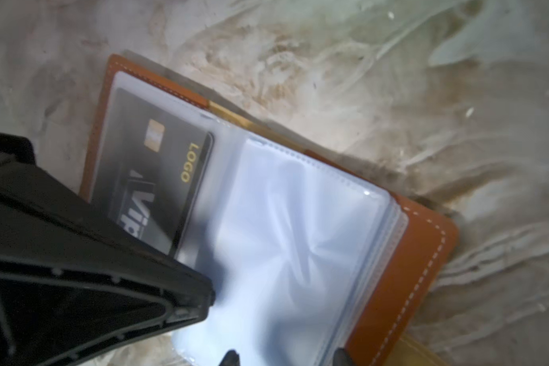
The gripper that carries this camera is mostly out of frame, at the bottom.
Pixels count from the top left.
> Side of the black VIP card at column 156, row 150 with respect to the end effector: left or right?
left
> How far above or below the gripper's pointing line is the black VIP card in the wrist camera image, in mm?
up by 58 mm
> Project the fingertip-to-black VIP card vector onto the approach axis: how long is it, in mm?
about 53 mm
